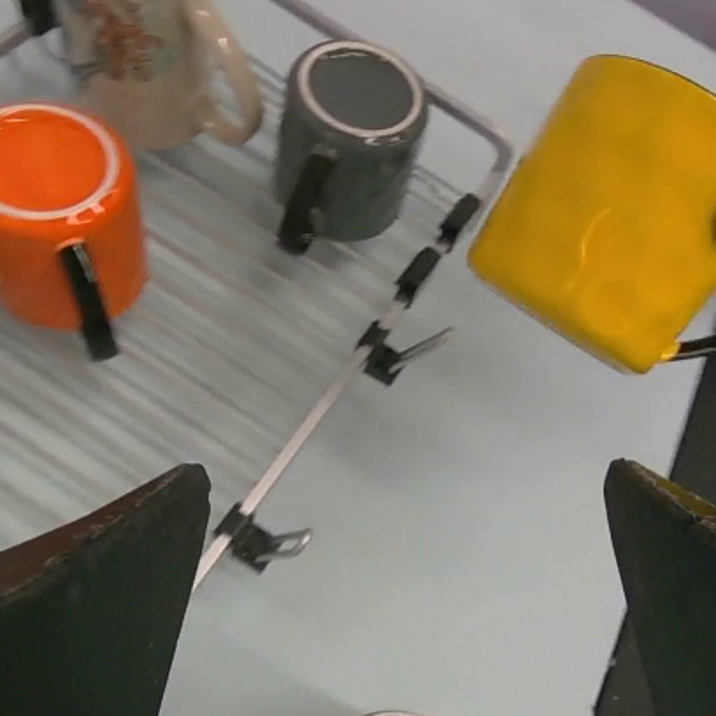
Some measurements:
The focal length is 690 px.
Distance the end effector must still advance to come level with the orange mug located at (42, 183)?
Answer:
Approx. 19.8 centimeters.
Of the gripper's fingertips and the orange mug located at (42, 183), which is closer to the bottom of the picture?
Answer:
The gripper's fingertips.
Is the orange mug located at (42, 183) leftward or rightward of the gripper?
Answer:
Left.
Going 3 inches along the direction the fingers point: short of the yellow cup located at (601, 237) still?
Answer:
Yes.
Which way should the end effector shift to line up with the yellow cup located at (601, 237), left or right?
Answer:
Right.
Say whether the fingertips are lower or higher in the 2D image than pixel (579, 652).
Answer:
Higher.
